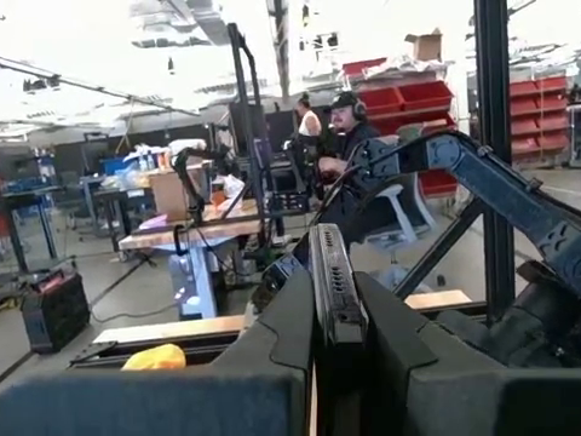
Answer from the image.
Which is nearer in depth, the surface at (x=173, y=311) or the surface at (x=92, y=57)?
the surface at (x=173, y=311)
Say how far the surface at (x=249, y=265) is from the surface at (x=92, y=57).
10.4 ft
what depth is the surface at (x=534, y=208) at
1.3 ft
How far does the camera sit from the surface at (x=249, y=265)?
10.7 ft
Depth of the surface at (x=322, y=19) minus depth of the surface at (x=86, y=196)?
-2.3 ft
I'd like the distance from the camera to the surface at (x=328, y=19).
13.2 ft
